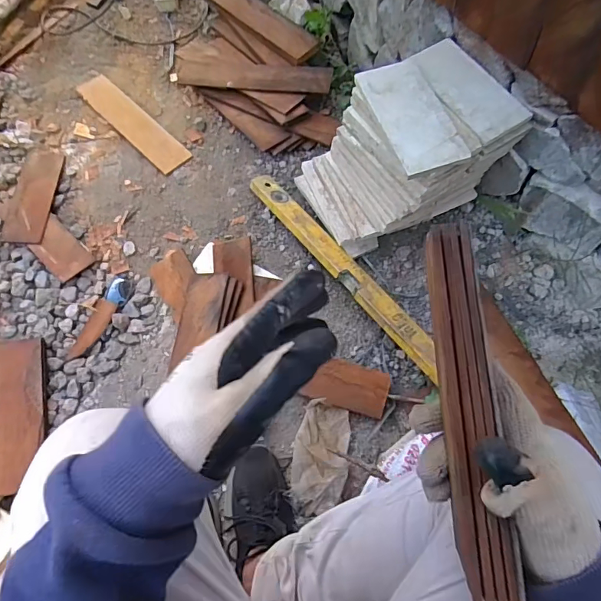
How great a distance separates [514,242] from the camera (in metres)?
0.871

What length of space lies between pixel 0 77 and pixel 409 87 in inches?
40.49

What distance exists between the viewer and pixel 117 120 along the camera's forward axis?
1053 mm

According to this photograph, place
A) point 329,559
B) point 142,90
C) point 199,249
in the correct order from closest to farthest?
1. point 329,559
2. point 199,249
3. point 142,90

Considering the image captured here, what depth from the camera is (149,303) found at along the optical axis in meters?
0.861

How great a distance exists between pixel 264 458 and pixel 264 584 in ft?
0.623

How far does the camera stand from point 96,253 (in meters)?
0.909

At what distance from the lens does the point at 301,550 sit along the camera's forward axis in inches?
21.17

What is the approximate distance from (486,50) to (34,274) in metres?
0.915

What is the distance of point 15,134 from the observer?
1020 millimetres

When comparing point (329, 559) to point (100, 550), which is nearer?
point (100, 550)

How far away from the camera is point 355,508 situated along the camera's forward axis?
51.6cm

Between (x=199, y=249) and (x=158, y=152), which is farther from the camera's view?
(x=158, y=152)

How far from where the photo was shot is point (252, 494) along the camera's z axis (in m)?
0.650

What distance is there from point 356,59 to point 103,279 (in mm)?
813

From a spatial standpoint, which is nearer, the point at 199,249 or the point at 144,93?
the point at 199,249

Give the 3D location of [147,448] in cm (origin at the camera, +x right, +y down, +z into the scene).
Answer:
(-7.5, 7.2, 21.8)

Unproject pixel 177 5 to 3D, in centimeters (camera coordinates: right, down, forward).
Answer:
(-34.5, -82.7, 124.5)

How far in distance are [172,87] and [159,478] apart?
3.663 ft

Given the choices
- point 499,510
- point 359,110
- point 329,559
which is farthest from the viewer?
point 359,110

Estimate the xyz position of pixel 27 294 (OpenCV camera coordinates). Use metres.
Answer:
(-0.530, -0.011, 0.862)

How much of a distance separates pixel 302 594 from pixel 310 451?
0.752ft

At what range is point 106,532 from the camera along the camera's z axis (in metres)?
0.210
